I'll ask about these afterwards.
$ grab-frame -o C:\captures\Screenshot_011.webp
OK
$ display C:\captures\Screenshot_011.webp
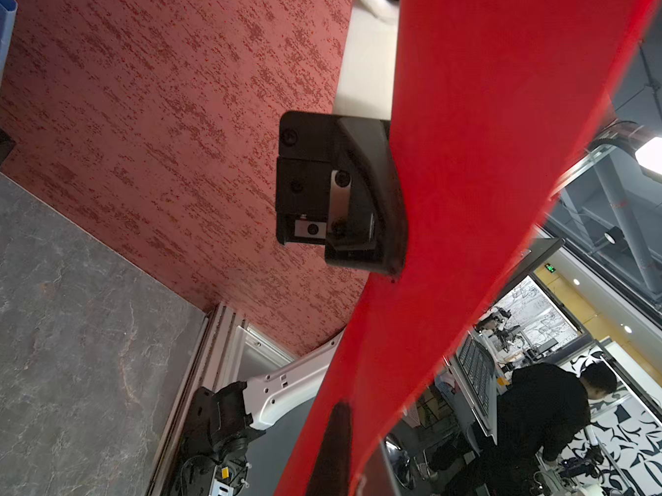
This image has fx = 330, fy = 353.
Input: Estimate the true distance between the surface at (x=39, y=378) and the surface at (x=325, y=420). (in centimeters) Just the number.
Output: 55.1
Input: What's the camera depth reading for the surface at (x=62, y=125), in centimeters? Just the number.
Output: 61.7
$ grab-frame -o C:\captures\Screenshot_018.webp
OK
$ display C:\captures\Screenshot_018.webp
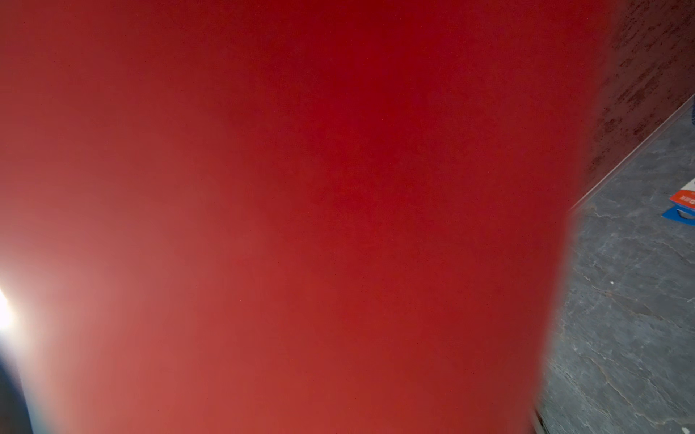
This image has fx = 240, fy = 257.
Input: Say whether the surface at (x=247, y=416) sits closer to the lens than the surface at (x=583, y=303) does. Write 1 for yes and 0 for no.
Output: 1
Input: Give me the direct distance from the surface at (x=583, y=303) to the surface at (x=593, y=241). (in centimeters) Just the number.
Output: 11.8
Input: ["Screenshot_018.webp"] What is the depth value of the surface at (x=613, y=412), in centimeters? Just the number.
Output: 33.4
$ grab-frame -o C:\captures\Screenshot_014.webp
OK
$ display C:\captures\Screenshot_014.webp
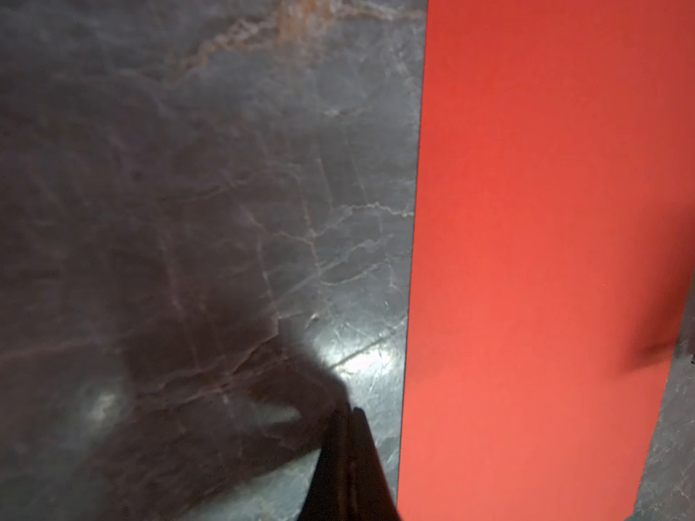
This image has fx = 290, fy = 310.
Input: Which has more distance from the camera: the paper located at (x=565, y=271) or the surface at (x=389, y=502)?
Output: paper located at (x=565, y=271)
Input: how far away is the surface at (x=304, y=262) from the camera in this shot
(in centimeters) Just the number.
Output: 8.2
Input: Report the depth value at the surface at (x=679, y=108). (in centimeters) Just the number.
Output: 13.9
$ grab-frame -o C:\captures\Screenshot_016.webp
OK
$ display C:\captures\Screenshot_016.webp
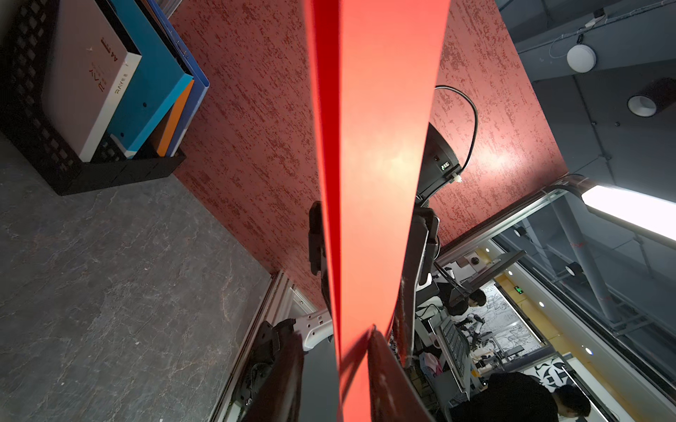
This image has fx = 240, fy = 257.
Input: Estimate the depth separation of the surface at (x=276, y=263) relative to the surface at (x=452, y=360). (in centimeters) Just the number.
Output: 22.9
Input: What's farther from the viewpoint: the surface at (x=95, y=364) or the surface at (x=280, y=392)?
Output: surface at (x=95, y=364)
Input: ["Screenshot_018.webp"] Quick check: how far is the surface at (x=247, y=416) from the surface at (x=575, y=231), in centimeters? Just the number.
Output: 67.9
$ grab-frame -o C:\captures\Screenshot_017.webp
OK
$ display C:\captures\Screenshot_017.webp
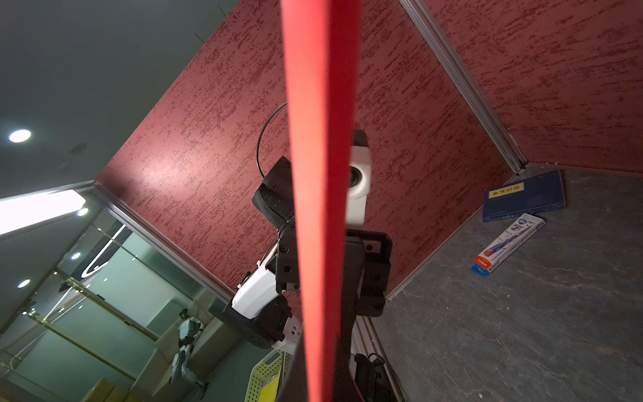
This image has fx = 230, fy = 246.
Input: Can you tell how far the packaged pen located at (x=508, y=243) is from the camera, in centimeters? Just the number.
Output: 59.1
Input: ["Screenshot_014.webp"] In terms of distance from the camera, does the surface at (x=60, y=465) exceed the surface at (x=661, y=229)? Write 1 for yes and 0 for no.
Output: 0
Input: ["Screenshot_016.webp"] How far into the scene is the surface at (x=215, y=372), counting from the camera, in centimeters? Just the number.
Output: 49.9
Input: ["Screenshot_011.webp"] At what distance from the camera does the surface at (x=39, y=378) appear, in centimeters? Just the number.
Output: 48.3
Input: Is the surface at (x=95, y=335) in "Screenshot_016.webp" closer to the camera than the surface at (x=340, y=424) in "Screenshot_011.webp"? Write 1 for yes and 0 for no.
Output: 0
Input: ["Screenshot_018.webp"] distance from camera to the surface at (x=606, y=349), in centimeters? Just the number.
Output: 37.1
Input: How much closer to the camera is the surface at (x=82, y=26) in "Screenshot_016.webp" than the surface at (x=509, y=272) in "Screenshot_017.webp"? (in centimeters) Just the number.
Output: 20.6
